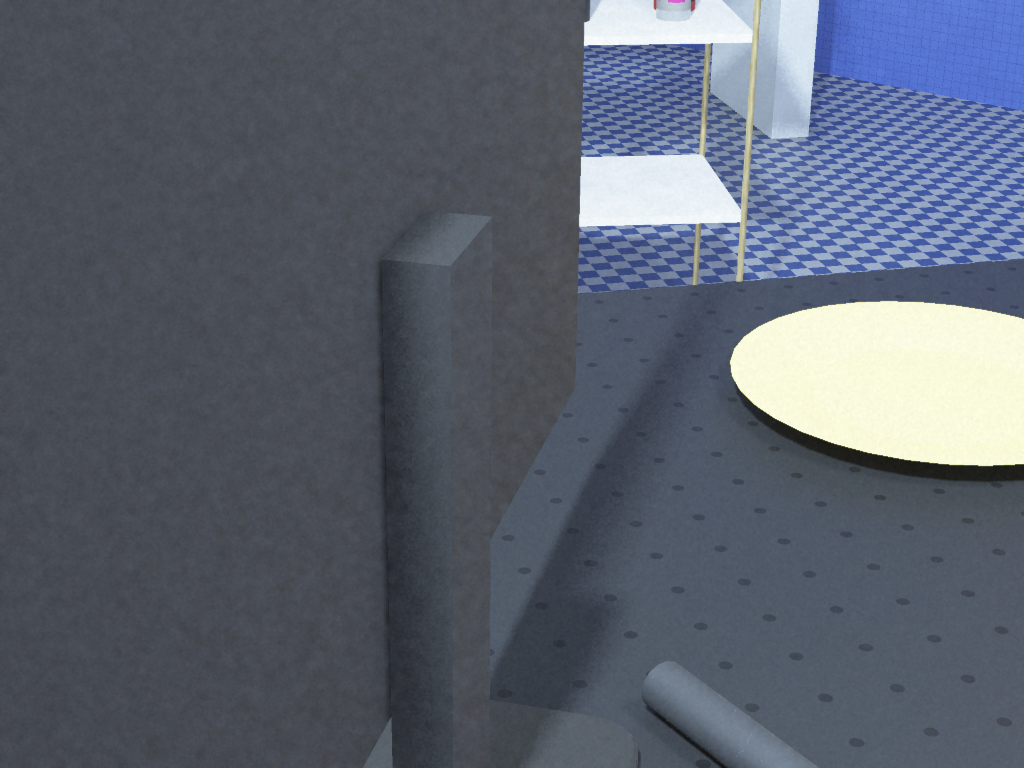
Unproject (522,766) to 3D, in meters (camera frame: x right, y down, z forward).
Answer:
(0.005, 0.172, 0.808)

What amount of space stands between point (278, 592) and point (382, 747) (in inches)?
10.75

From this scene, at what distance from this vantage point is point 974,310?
1.299 meters

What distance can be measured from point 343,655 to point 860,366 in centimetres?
67.9

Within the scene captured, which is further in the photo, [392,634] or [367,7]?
[392,634]

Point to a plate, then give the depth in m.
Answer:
[894,379], 1.220 m

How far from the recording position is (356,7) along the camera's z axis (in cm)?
57.6

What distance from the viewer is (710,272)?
334.0 centimetres

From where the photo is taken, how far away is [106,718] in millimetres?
453

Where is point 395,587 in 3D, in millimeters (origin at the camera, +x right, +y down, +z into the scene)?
(-44, 77, 680)

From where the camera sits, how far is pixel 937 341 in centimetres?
127.3

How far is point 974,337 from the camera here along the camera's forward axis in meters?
1.273

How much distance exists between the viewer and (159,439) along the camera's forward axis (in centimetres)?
46.6

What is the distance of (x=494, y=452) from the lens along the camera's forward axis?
830 millimetres

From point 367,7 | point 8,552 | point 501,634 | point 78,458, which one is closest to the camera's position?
point 8,552

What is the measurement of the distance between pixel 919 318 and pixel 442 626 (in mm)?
706

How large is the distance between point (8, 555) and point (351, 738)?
28.6 centimetres

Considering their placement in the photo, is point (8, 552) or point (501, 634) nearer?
point (8, 552)
